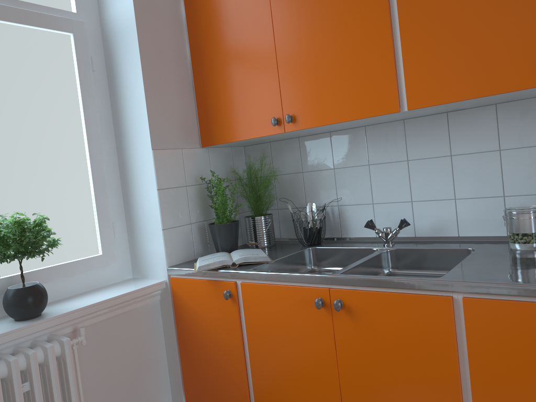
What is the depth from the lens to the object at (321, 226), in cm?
228.5
